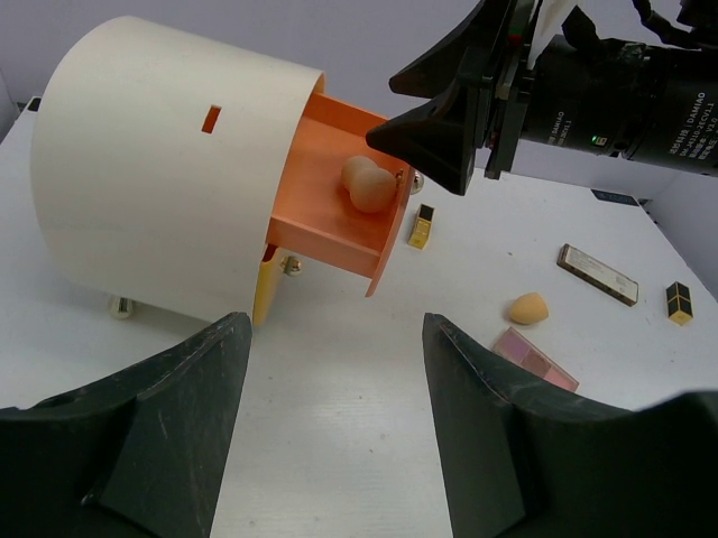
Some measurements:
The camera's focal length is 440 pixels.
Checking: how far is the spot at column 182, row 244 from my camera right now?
31 centimetres
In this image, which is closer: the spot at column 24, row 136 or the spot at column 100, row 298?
the spot at column 100, row 298
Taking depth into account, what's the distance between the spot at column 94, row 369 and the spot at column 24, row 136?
37 centimetres
